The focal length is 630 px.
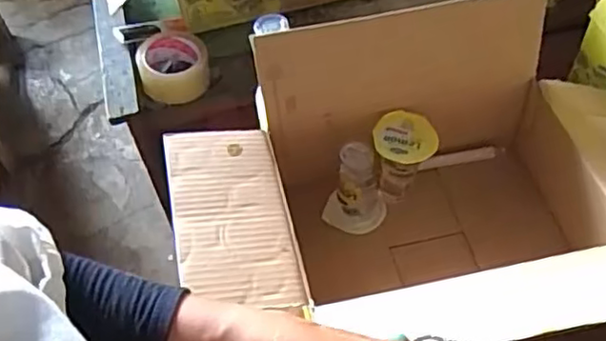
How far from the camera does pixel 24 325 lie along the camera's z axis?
0.793 ft

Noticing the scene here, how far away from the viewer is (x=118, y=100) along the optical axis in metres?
0.859

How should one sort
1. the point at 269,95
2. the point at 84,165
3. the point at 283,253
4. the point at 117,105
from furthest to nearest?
the point at 84,165 > the point at 117,105 > the point at 269,95 > the point at 283,253

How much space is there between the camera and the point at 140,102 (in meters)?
0.887

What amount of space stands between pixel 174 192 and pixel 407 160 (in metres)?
0.262

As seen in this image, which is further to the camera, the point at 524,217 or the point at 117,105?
the point at 117,105

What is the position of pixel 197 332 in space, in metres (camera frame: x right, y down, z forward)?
(-0.066, 0.102, 0.397)

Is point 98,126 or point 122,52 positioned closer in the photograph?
point 122,52

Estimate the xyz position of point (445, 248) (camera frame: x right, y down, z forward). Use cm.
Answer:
(17.8, 9.7, 79.2)

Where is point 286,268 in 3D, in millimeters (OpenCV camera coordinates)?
(-17, 98, 638)

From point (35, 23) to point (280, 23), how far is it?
1593 millimetres

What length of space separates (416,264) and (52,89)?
1.473 metres

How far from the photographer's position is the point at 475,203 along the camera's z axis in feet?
2.656

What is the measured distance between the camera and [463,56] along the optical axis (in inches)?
28.67

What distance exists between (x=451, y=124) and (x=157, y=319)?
0.523 m

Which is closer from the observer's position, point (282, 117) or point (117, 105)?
point (282, 117)

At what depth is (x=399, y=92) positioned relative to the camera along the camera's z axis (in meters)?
0.756

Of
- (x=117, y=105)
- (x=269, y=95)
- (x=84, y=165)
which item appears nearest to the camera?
(x=269, y=95)

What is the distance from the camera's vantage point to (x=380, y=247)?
80.0 centimetres

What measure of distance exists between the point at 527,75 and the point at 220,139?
0.371 metres

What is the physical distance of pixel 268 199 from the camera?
0.681 m

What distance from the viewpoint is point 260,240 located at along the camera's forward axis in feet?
2.123

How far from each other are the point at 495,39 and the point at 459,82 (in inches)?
2.66
